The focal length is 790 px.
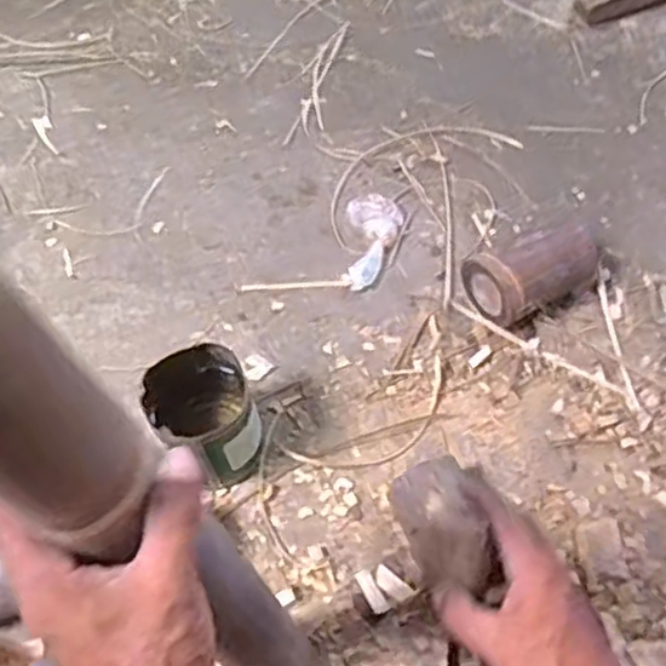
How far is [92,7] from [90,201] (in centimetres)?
37.8

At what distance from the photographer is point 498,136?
41.69 inches

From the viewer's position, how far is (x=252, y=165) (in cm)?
105.1

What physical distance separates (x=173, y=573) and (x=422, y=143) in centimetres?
80.7

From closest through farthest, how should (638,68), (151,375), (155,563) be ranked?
(155,563) < (151,375) < (638,68)

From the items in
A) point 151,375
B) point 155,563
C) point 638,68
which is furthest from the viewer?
point 638,68

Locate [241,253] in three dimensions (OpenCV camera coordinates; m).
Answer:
(-0.109, -0.095, 0.966)

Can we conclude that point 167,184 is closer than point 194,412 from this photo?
No

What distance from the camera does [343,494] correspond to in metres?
0.790

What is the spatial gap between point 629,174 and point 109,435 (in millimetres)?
860

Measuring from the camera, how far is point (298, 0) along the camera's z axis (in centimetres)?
122.5

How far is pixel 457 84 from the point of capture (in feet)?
3.675

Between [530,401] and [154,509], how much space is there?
555 mm

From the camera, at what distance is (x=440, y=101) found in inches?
43.43

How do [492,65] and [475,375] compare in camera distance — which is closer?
[475,375]

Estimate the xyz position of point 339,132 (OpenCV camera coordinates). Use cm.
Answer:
(1.0, -27.0, 107.3)

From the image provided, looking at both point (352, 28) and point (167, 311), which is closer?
point (167, 311)

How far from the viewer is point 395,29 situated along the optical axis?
1.177 m

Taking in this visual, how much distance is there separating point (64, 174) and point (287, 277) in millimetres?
344

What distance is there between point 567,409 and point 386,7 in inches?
27.81

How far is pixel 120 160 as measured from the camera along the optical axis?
1.065m

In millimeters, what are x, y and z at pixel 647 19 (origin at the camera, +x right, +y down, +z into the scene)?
(470, -468, 1156)

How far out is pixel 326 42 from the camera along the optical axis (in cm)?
117.0
